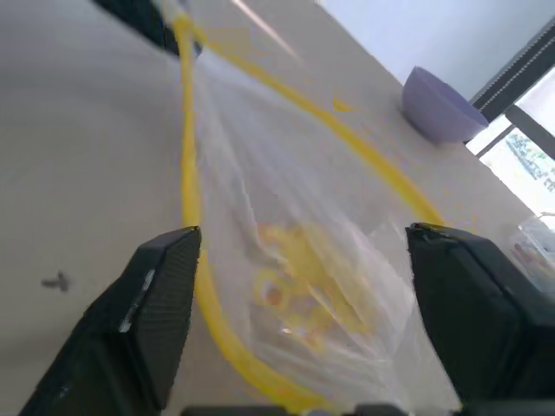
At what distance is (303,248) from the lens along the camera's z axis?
0.665 feet

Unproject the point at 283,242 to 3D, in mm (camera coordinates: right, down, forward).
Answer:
(6, 19, 198)

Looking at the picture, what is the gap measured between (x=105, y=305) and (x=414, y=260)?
0.079 metres

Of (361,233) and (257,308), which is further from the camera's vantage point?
(361,233)

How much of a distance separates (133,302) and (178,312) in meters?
0.019

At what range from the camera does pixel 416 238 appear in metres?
0.096

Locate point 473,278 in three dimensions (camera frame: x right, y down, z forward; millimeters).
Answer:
(39, 14, 66)

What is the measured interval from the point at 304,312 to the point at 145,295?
0.401 feet

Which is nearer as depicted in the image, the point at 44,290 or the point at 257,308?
the point at 44,290

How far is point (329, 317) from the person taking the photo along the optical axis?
17.9 cm

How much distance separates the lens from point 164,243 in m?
0.080

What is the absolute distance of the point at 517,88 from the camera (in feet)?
2.274

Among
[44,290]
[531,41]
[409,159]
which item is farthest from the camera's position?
[531,41]

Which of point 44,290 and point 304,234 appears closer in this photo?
point 44,290

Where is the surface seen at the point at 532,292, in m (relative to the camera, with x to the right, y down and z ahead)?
(0.047, 0.015, 0.061)

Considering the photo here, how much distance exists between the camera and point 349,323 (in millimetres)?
183

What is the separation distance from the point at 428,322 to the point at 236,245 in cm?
11.2

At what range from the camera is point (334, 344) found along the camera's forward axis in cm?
17.0

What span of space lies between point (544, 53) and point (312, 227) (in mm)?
774

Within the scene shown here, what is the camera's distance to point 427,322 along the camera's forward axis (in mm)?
85

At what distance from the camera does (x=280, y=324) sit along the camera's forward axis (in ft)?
0.532

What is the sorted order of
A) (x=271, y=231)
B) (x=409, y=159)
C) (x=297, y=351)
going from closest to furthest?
(x=297, y=351) < (x=271, y=231) < (x=409, y=159)

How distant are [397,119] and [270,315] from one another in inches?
16.17
